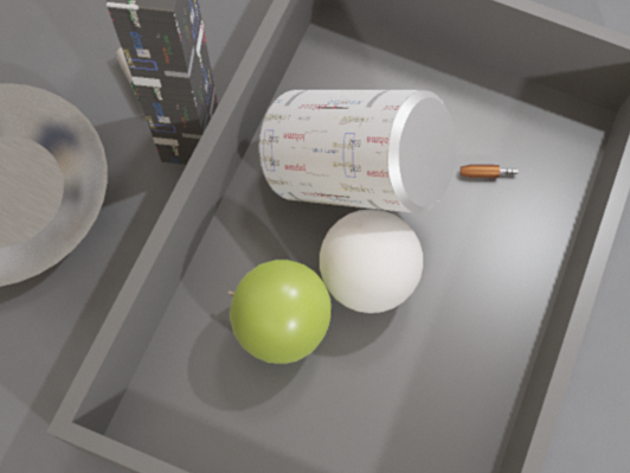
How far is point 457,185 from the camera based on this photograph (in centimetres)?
61.0

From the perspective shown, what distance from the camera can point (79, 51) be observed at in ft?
2.132

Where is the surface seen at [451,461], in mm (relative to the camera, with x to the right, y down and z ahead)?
(87, 143, 539)

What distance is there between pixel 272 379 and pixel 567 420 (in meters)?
0.195

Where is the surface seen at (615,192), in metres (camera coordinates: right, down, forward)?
(0.188, -0.027, 0.530)

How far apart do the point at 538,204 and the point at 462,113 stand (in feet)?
0.290

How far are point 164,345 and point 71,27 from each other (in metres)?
0.261

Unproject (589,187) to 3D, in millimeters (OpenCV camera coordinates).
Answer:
(197, -35, 610)

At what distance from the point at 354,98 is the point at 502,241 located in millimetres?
154

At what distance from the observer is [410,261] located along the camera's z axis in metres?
0.528

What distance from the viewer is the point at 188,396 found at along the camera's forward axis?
1.813 feet

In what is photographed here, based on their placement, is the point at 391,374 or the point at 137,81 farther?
the point at 391,374

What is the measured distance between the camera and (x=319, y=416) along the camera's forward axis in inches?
21.59

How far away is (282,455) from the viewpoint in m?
0.539

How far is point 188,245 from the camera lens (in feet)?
1.861

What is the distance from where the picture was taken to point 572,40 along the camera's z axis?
58.5 cm

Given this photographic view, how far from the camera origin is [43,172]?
60.8 cm

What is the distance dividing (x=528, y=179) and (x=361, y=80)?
144mm

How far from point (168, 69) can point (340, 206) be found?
163mm
